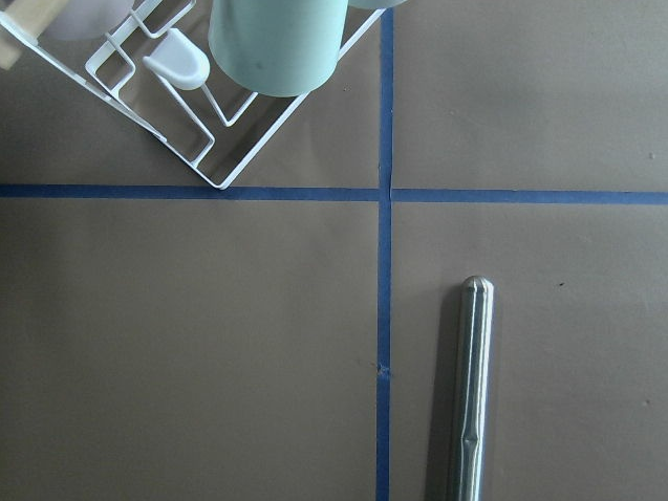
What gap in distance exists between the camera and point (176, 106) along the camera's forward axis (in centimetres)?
36.0

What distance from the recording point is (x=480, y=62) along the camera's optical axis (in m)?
0.368

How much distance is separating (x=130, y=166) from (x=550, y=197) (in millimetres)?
315

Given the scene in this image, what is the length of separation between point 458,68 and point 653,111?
15.4 cm

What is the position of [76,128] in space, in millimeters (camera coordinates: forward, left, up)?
(360, 190, 90)

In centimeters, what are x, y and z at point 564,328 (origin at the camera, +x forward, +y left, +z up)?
(37.1, -17.6, -6.0)

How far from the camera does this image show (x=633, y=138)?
37.1cm

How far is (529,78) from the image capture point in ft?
1.210

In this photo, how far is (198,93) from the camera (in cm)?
36.0

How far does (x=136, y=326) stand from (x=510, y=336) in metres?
0.280

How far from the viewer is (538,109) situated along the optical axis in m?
0.369

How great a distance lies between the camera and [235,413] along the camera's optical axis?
366mm

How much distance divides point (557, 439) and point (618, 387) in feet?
0.203

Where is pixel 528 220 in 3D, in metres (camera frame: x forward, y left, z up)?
(0.370, -0.147, 0.023)

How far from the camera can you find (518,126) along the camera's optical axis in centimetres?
36.9

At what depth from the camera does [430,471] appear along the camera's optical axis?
1.213 feet

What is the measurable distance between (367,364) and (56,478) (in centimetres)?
24.8

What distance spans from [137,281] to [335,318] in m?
0.149
